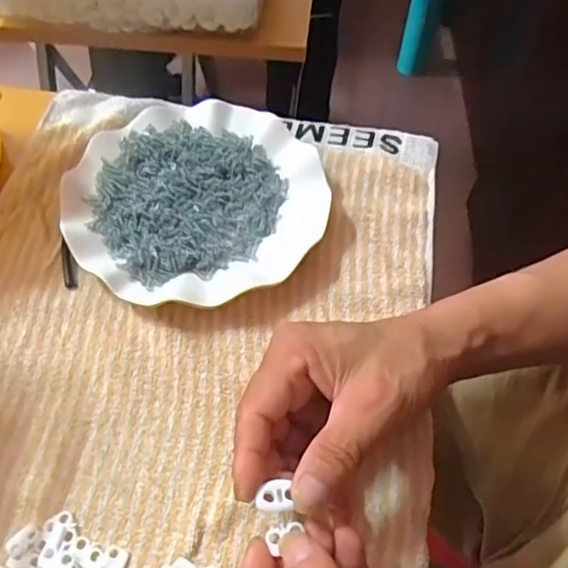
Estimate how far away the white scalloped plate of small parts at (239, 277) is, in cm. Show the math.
Endpoints: (59, 200), (332, 200)
Physical span ≈ 19.5 cm
Span in pixels = 332 - 59 = 273 px
Focal length ≈ 580 px
Distance from the camera = focal length * physical span / span in pixels = 580 * 19.5 / 273 = 41.4 cm
